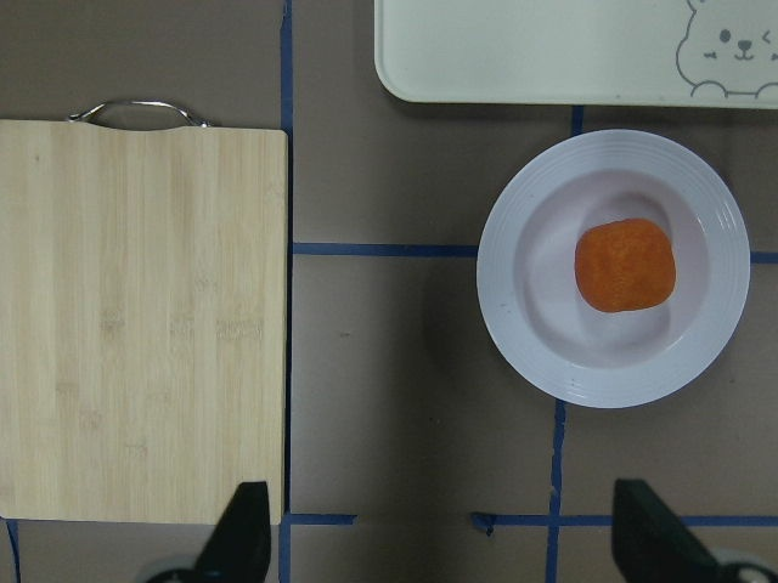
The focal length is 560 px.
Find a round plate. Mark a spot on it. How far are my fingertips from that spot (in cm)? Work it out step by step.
Where the fingertips would meet: at (435, 495), depth ~ 16.0 cm
Round plate: at (590, 357), depth ~ 47.9 cm
Forward = object depth - fingertip depth = 47.9 - 16.0 = 31.9 cm
Right of the fingertips ~ 15.5 cm
Down from the fingertips ~ -0.1 cm
Straight-line distance = sqrt(forward**2 + right**2 + down**2) = sqrt(31.9**2 + 15.5**2 + (-0.1)**2) = 35.5 cm
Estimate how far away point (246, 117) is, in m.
0.47
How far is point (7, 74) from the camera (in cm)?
45.8
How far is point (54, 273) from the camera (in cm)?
45.3
